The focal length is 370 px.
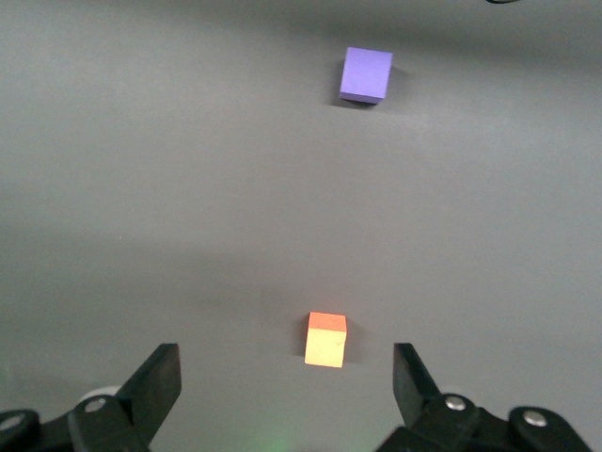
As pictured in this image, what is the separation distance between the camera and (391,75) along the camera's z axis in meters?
0.552

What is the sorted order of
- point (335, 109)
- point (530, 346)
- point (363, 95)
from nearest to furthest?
1. point (363, 95)
2. point (335, 109)
3. point (530, 346)

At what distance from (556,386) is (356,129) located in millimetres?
558

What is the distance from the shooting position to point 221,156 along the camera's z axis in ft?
1.938

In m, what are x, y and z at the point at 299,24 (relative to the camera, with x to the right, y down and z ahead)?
(-0.006, -0.308, 0.548)

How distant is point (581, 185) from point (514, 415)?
610 mm

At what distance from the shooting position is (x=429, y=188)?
57.9cm

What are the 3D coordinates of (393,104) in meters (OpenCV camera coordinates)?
(0.139, -0.190, 0.560)

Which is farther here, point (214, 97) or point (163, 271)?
point (163, 271)

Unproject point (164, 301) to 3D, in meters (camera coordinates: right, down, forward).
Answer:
(-0.247, 0.132, 0.642)

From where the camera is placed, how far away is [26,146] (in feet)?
1.996

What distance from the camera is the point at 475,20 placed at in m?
0.531

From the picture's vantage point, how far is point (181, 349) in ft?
2.155

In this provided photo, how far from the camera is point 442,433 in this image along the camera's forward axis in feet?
0.304

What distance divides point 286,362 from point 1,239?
0.552 m

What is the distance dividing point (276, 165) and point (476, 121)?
31.8cm

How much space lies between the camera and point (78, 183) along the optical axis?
0.614m

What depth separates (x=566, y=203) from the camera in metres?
0.569

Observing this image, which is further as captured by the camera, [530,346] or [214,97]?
[530,346]

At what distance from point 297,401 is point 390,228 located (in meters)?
0.358

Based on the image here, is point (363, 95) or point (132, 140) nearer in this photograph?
point (363, 95)

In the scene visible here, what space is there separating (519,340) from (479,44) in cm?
48.2

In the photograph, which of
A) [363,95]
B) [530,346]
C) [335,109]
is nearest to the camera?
[363,95]
